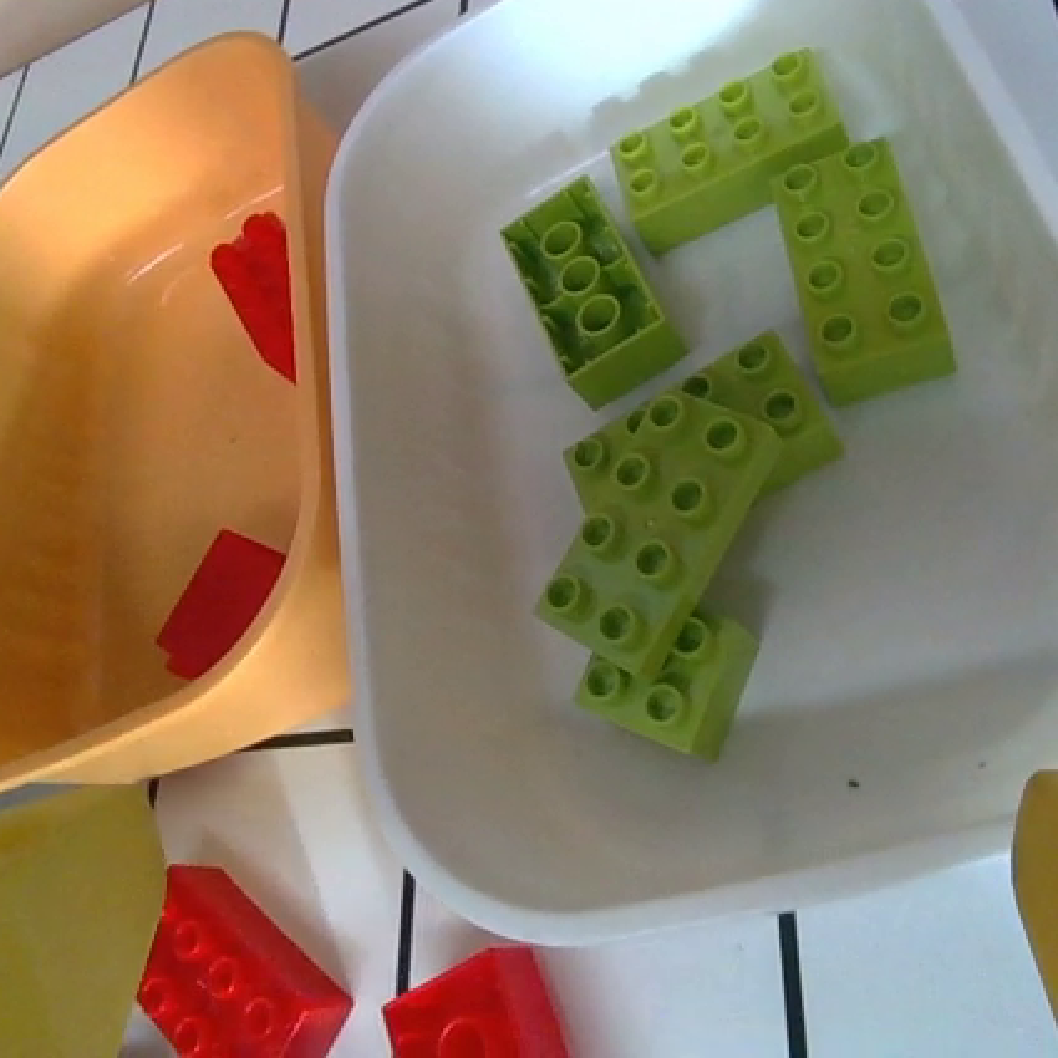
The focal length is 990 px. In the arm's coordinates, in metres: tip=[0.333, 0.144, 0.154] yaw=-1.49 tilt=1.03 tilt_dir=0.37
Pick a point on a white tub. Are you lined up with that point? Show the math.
White tub: at (1009, 586)
Where the gripper would land if lowered vertically: (801, 898)
Error right in the picture ≈ 0.040 m
Error up in the picture ≈ 0.066 m
Picture right, in the arm's axes = (cos(yaw), sin(yaw)) = (cos(-1.49), sin(-1.49)) = (0.081, -0.997)
Picture up, in the arm's axes = (-sin(yaw), cos(yaw)) = (0.997, 0.081)
Move = error right × picture right + error up × picture up = 0.040 × (0.081, -0.997) + 0.066 × (0.997, 0.081) = (0.069, -0.035) m
Goal = tip + move = (0.333, 0.144) + (0.069, -0.035) = (0.402, 0.109) m
Distance to move = √(0.069² + (-0.035)²) = 0.077 m
Lined up (within 0.02 m)? 0.077 ≥ 0.02, so no
